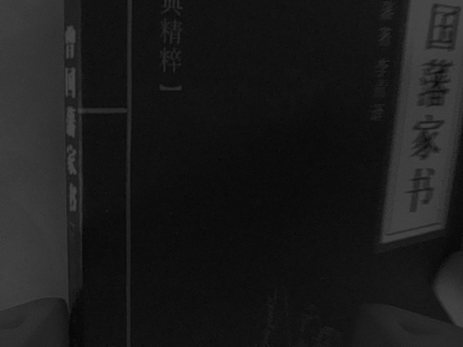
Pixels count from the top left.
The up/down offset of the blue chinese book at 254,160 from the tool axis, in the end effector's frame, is 2.3 cm up.
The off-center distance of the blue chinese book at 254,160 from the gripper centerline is 0.9 cm right.
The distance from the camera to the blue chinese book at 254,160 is 10.7 cm.
